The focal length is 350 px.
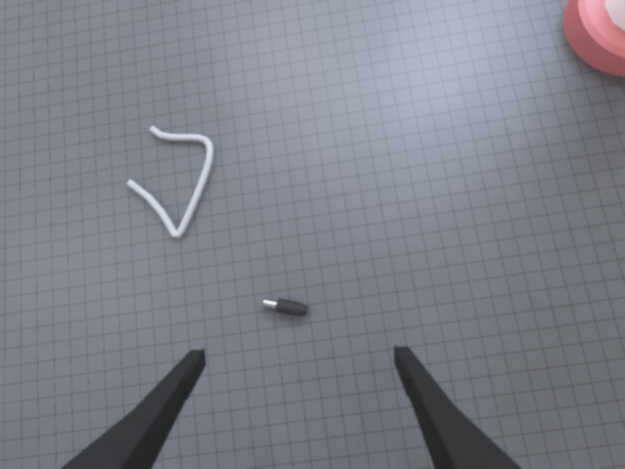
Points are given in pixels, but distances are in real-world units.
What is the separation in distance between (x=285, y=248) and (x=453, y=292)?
4.92 inches

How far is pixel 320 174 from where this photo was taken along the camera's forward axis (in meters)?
0.27

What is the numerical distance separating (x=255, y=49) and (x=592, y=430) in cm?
36.9

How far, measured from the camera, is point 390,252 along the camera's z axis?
0.25m

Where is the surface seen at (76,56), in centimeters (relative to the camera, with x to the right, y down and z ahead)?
(-20.2, -15.3, 29.7)

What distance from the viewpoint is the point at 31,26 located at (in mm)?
304

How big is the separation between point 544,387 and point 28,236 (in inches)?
15.59

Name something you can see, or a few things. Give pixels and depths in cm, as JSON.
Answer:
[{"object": "plug", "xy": [286, 307], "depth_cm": 24.2}]

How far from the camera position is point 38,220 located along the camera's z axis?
0.28 meters

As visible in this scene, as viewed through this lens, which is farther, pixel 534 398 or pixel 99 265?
pixel 99 265

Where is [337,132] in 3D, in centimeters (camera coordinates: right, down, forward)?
(1.9, -8.0, 27.0)

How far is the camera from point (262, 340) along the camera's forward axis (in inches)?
9.81

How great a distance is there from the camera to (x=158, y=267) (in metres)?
0.26

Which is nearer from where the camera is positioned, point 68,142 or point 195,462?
point 195,462

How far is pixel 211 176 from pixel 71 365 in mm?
174

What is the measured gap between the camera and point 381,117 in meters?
0.27

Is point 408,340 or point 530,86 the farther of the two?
point 530,86

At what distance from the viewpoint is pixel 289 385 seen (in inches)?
9.57
